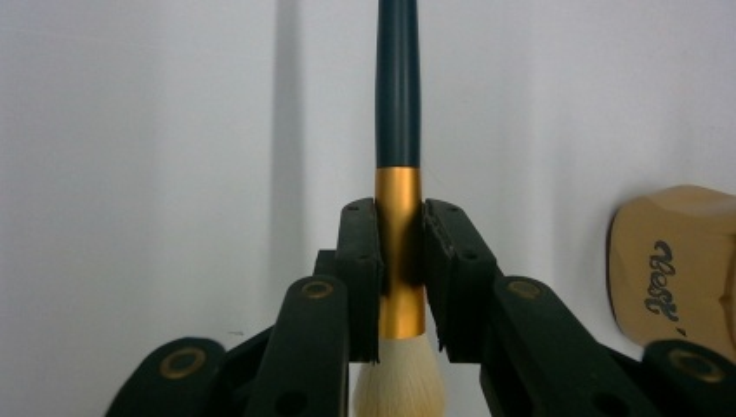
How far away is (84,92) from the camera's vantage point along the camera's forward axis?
0.497 ft

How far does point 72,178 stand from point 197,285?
0.214ft

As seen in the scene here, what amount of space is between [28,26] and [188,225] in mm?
99

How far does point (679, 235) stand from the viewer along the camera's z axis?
0.516ft

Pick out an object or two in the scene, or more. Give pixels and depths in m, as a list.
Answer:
- handle (398, 87): 0.083 m
- gold ferrule (401, 252): 0.084 m

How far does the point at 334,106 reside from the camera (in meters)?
0.172

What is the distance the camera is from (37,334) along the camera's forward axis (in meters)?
0.146

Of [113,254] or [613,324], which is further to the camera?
[613,324]

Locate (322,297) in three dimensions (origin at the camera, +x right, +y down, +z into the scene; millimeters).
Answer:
(-8, 15, 63)

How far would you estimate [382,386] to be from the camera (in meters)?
0.083

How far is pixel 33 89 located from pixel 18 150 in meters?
0.025

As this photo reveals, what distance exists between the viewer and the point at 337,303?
0.202 ft

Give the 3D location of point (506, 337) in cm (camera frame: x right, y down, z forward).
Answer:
(2.2, 2.1, 6.0)

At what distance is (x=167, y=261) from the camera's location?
6.14 inches

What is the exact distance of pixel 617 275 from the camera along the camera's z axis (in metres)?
0.185

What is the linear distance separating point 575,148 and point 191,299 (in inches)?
7.79

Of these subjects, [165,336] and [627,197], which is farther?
[627,197]

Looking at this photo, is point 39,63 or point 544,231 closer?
point 39,63
